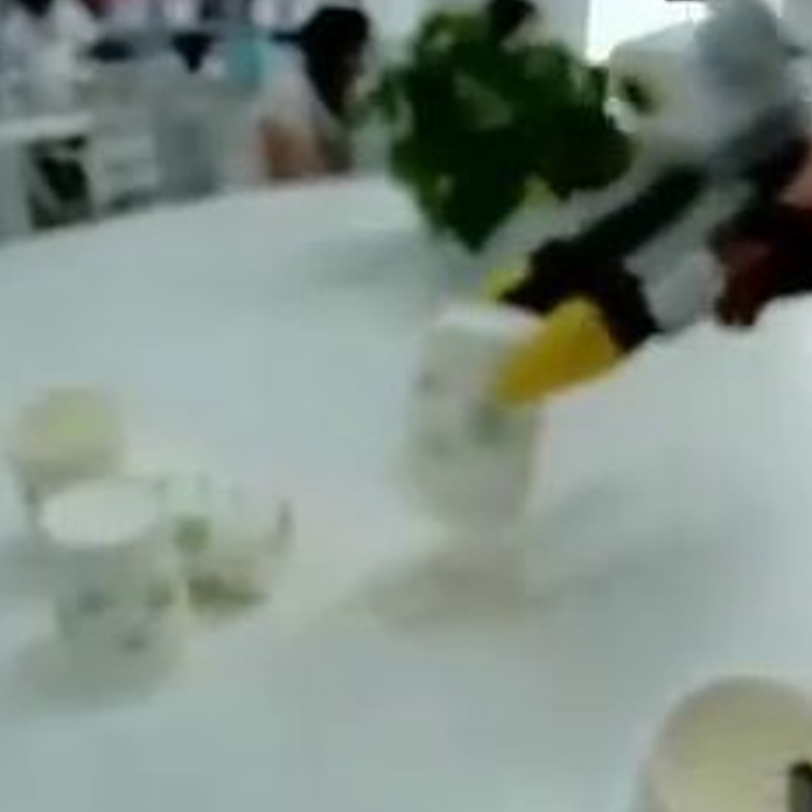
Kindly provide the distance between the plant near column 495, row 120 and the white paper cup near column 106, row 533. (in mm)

Around 543 mm, point to point.

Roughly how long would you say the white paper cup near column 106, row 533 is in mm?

Maybe 89 mm.

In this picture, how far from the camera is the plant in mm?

It's roughly 639 mm from the lens.

